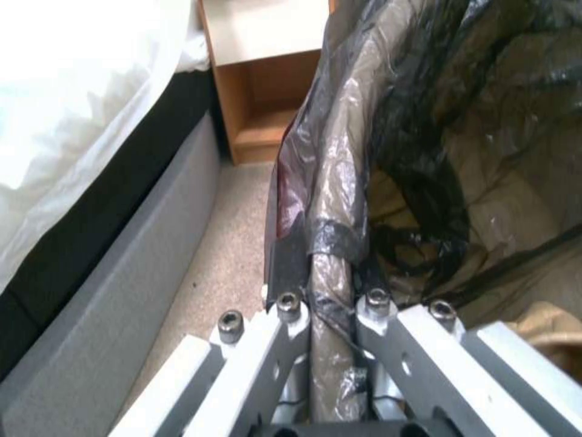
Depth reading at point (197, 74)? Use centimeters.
About 87.2 cm
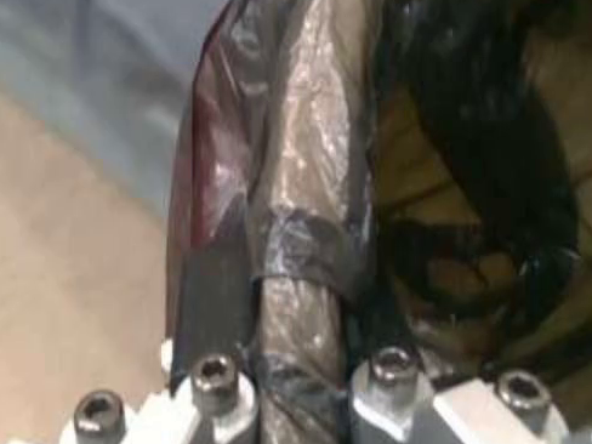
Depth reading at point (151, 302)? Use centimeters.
About 77.3 cm
